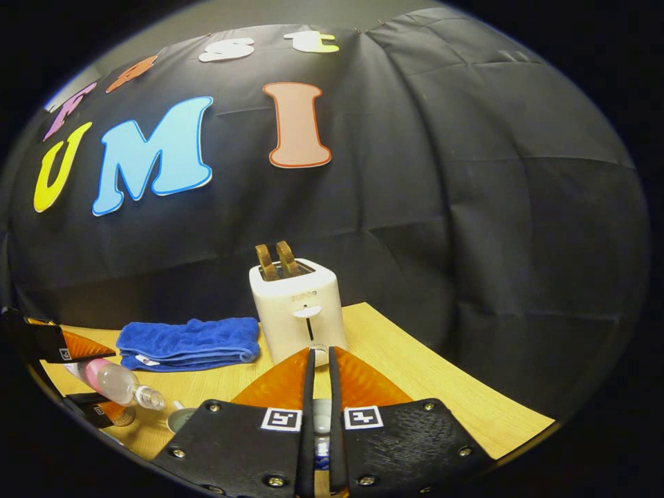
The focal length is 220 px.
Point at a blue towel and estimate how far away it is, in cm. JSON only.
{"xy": [199, 344], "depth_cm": 35.5}
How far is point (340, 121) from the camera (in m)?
0.529
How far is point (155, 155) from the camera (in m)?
0.367
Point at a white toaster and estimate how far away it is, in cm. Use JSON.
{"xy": [294, 299], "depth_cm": 28.5}
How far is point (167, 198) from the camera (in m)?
0.400
